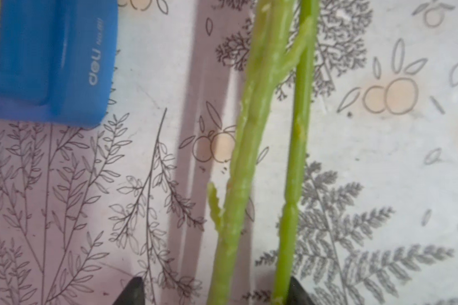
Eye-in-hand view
> Sideways move to line up with the tape at pixel <35, 22>, please. Give it in inches. Just the number. Use signs: + is right.
-2.0
> How much distance separates the camera from the tape at pixel <35, 22>? Give it in inches. Just the number.
3.0
> End effector frame, image vertical: up or down toward the tape at pixel <35, 22>?
up
